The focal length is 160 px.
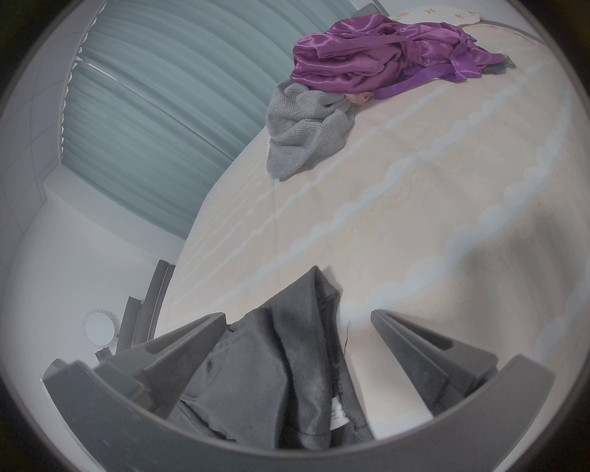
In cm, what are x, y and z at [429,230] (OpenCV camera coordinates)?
(8.5, -0.3, 8.2)

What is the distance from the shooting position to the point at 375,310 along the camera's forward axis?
83 mm

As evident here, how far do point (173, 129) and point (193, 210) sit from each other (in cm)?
102.2

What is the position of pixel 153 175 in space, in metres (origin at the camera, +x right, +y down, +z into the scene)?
(-1.593, -0.681, 1.366)

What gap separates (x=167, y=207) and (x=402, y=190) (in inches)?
95.27

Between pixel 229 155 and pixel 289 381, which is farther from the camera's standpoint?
pixel 229 155

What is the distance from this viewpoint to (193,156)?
130.8 centimetres

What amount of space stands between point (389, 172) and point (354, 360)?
0.145 meters

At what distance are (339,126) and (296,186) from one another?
0.102 metres

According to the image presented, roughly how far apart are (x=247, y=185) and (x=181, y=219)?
6.832ft

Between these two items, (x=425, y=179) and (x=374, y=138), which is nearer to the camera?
(x=425, y=179)

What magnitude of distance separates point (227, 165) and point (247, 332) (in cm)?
166.3

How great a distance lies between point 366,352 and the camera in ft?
0.253

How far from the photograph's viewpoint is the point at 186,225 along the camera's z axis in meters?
2.025

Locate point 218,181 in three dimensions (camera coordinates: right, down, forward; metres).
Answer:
(-0.614, -0.438, 1.172)

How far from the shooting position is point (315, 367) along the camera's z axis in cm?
8.1

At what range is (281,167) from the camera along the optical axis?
0.795 ft

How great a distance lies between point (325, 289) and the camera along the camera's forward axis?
11.0 centimetres

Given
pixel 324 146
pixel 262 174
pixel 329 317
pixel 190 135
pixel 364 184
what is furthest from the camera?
pixel 190 135

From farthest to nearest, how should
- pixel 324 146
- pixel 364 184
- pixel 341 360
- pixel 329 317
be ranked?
pixel 324 146 > pixel 364 184 > pixel 329 317 > pixel 341 360

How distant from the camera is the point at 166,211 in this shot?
1.781m

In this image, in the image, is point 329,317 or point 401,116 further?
point 401,116

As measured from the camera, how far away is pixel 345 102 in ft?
0.660
